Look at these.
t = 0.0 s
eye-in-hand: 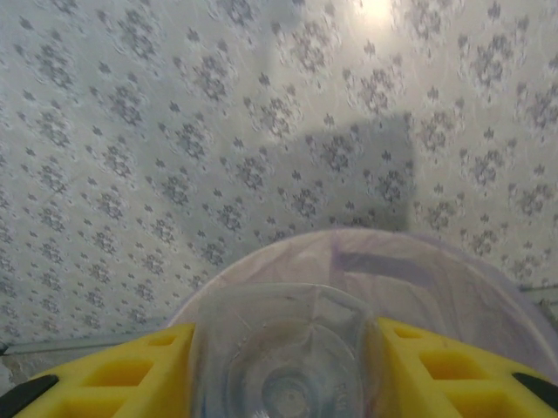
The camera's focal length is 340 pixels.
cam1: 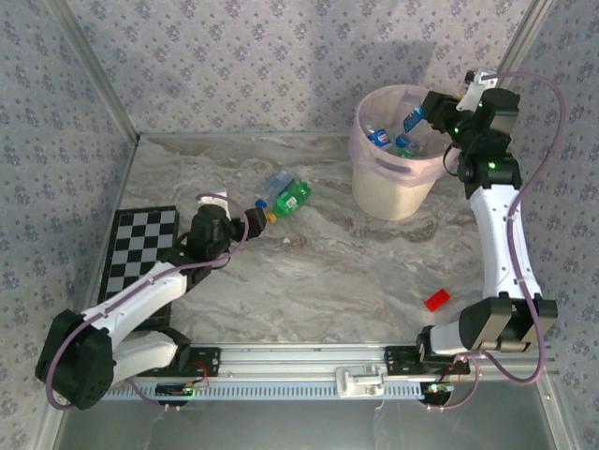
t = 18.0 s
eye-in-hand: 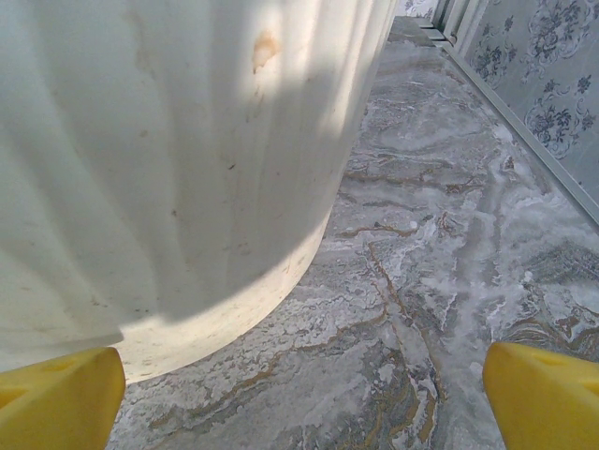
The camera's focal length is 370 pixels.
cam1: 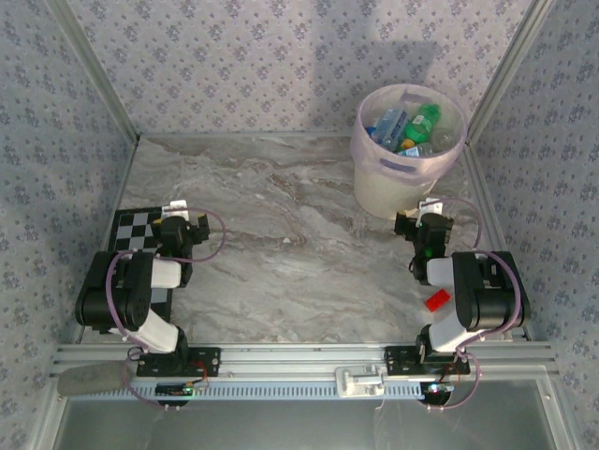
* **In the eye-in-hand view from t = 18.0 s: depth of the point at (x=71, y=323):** 3 inches
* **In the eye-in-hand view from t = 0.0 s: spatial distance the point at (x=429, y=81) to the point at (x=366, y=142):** 4 inches
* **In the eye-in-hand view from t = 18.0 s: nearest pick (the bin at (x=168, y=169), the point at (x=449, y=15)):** The bin at (x=168, y=169)
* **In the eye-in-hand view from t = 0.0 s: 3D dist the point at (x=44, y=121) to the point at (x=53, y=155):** 2 inches
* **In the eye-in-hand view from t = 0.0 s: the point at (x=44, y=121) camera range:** 17 inches
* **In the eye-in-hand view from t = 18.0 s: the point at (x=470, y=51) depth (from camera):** 17 inches
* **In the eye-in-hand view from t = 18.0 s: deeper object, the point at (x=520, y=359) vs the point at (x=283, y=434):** The point at (x=283, y=434)
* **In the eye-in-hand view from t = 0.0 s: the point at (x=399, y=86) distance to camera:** 15 inches
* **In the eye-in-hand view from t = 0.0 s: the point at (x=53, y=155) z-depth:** 18 inches
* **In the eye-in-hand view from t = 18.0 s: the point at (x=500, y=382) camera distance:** 3 inches
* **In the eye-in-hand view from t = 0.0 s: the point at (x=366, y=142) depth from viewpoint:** 16 inches
